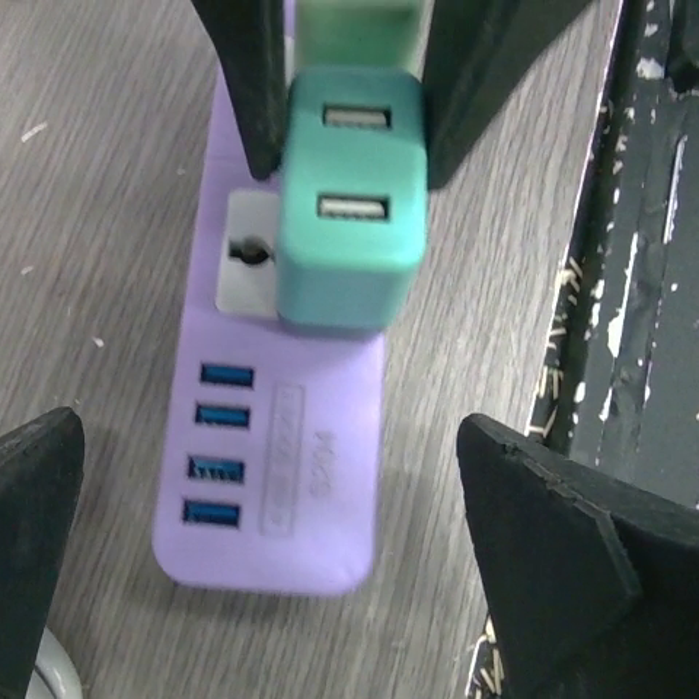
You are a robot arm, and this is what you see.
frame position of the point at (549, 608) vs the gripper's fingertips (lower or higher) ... Lower
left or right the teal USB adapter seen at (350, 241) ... Right
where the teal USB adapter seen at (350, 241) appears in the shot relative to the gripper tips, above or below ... Above
